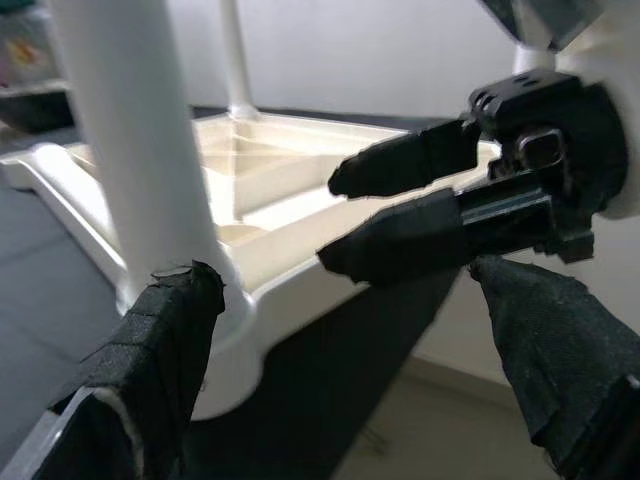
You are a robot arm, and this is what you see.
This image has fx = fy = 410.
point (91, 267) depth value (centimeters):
32.1
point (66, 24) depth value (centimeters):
12.1
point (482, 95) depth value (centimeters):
16.0
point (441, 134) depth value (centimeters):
18.3
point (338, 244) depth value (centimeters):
15.9
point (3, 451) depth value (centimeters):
17.6
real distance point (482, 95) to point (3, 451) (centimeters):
25.1
